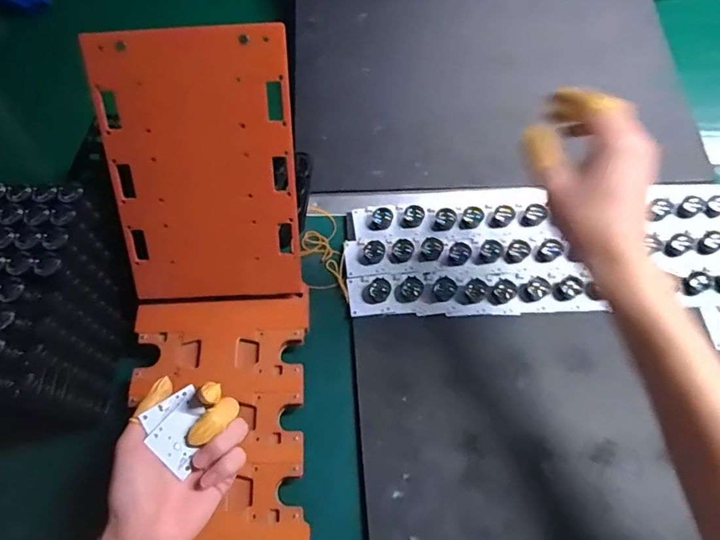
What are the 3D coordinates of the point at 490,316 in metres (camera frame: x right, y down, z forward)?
(0.131, 0.047, 0.503)

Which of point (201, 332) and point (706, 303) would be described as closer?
point (201, 332)

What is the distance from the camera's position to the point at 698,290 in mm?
515

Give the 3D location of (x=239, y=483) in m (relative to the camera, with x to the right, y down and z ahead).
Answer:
(-0.101, 0.179, 0.392)

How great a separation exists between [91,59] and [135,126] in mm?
58

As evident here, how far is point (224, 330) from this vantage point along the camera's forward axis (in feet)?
1.48

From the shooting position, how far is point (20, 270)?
36.1 centimetres

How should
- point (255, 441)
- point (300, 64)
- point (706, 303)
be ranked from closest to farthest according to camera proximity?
point (255, 441), point (706, 303), point (300, 64)

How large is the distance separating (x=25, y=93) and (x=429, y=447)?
875 millimetres

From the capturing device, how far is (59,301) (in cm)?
37.9

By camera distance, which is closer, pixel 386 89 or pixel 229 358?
pixel 229 358

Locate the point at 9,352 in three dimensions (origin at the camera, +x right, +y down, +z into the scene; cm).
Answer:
(-26.5, 6.2, 33.7)

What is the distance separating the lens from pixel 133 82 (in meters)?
0.36

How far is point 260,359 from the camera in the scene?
442 mm

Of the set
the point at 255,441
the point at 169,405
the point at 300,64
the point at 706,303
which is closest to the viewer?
the point at 169,405

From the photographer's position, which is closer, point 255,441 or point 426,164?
point 255,441

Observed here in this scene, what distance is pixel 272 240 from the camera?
0.44 meters

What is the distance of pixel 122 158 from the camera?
39.4 cm

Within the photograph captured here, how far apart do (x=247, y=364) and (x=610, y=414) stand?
33.7 cm

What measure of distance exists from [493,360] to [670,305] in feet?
0.57

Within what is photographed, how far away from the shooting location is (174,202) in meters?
0.41

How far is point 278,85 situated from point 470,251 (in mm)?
263

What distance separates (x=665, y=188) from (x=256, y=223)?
45.2 cm
